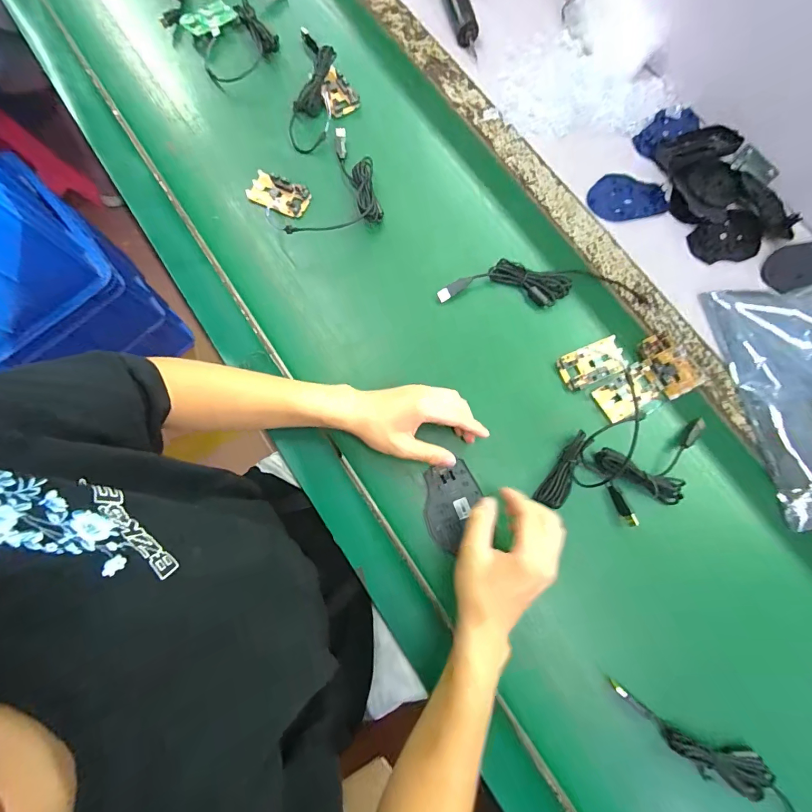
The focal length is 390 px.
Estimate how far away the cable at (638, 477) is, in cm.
44.5
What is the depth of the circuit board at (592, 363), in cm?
47.5
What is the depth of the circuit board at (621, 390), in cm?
47.0
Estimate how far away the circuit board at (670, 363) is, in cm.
48.0
